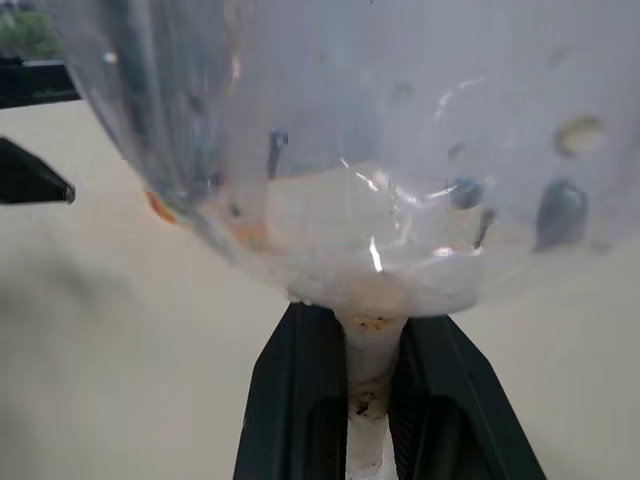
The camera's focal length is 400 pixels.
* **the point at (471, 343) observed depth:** 69 millimetres
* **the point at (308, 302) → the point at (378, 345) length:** 14 millimetres
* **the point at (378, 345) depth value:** 67 millimetres
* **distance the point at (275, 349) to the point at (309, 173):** 31 millimetres
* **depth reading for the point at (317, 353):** 63 millimetres
